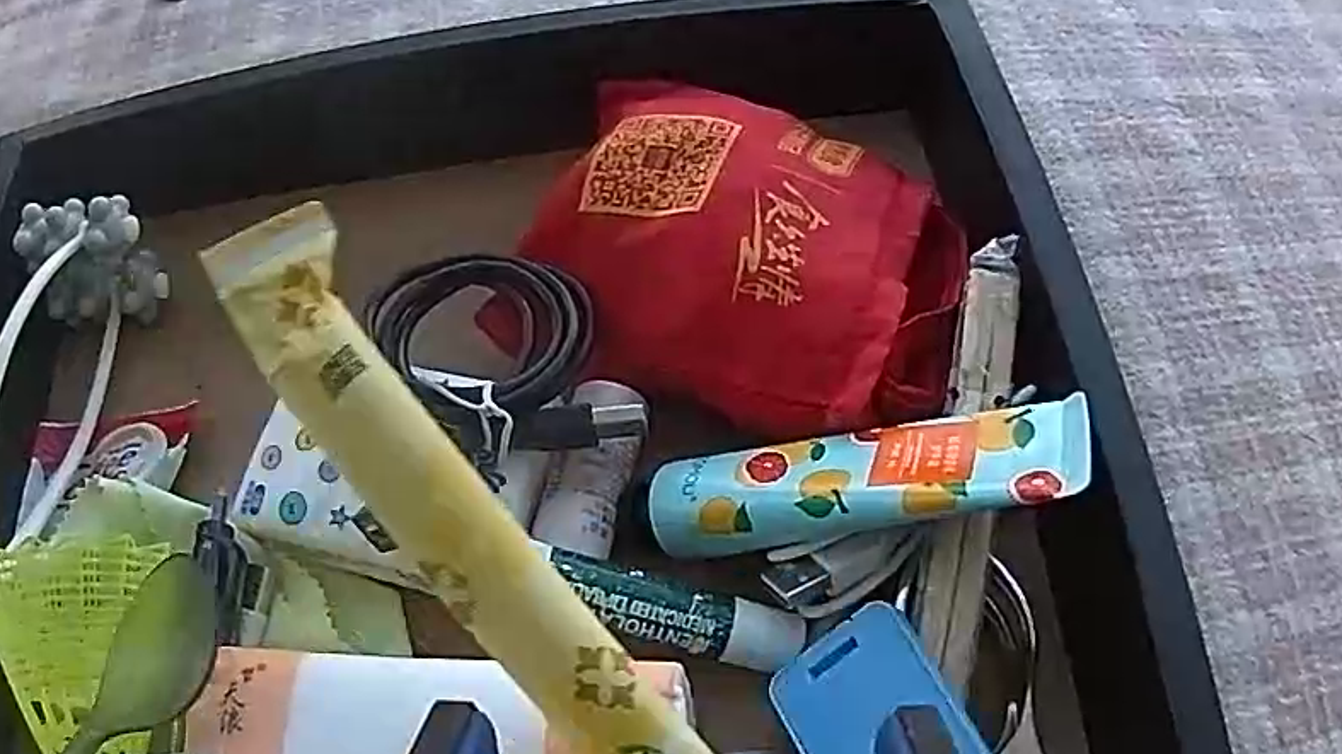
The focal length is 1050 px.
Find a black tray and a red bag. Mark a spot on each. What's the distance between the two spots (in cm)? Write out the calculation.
Black tray: at (473, 70), depth ~ 30.3 cm
Red bag: at (746, 243), depth ~ 25.4 cm
Offset in the image plane ~ 10.3 cm
Depth offset = 30.3 - 25.4 = 4.9 cm
Total distance = sqrt(offset in the image plane**2 + depth offset**2) = sqrt(10.3**2 + 4.9**2) = 11.4 cm
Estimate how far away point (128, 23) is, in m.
0.384
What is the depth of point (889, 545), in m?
0.238
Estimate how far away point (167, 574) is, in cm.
22.0
